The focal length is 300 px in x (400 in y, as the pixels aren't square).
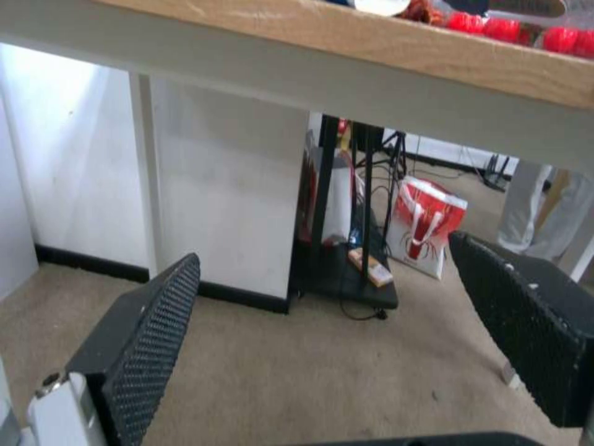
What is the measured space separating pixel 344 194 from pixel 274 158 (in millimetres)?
382

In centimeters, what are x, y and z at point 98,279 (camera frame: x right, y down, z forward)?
(-70.7, 13.5, 106.6)

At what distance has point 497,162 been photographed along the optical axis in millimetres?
2831

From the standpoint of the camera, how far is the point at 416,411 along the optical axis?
88.6cm

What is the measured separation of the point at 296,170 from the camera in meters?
0.906

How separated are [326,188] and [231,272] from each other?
396 millimetres

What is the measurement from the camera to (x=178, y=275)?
0.097 m

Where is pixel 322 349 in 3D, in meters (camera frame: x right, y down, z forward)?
(0.084, 0.301, 1.004)

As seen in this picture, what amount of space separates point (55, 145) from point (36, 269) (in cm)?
35.9

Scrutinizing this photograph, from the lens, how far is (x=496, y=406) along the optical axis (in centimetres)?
94.3

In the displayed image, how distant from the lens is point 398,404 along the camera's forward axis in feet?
2.933

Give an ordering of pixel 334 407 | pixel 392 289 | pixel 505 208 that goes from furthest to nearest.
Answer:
pixel 505 208 > pixel 392 289 > pixel 334 407

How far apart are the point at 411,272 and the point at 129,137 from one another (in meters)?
1.236

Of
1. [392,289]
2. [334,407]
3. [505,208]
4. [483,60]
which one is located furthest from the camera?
[505,208]

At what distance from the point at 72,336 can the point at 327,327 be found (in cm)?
79.3

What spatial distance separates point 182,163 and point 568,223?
1630mm

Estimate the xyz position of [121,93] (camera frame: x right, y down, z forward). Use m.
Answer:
(-0.508, -0.291, 0.864)

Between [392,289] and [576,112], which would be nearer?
[576,112]

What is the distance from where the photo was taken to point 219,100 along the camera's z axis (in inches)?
33.27

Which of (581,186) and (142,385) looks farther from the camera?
(581,186)

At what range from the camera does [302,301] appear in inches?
45.68

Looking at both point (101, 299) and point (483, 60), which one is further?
point (101, 299)

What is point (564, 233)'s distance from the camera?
1367mm
